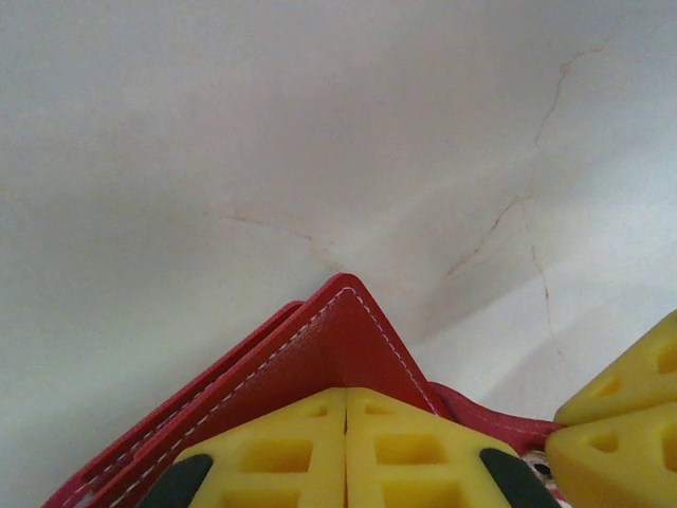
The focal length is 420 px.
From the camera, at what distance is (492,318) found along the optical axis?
131 mm

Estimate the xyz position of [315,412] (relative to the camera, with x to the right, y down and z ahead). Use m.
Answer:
(-0.005, 0.031, 0.080)

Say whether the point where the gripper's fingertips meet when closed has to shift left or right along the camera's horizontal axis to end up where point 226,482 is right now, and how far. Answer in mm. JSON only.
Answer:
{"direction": "left", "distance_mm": 17}

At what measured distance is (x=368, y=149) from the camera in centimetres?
10.8

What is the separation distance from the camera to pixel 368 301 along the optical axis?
0.102 m

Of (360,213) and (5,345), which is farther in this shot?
(360,213)

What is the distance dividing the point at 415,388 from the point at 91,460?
0.073m

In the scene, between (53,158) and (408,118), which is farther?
(408,118)

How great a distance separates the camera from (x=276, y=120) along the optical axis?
97mm

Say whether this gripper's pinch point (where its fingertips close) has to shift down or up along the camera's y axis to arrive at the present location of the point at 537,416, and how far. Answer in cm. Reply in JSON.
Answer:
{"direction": "down", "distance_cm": 2.2}

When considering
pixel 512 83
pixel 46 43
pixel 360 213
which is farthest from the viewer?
pixel 512 83

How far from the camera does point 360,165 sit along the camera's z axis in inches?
4.23

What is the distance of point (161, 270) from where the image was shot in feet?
0.289

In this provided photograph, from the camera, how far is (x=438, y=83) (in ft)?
0.382

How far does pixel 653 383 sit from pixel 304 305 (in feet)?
0.232

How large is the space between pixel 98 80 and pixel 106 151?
0.014 meters

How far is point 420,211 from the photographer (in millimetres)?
117

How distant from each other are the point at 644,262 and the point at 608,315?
0.030m

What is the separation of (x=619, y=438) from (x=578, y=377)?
9.2 cm

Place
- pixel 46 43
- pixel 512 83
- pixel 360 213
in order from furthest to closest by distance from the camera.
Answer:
1. pixel 512 83
2. pixel 360 213
3. pixel 46 43

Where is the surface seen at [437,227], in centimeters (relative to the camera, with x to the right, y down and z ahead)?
(2.8, -0.8, 11.9)

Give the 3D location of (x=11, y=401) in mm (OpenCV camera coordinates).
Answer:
(-62, 28, 78)

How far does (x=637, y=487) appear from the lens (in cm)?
6.1

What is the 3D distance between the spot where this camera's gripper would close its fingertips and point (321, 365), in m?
0.011

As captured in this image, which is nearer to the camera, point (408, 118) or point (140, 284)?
point (140, 284)

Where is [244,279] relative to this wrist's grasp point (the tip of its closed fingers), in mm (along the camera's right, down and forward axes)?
(-23, -29, 3)

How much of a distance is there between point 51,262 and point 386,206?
77mm
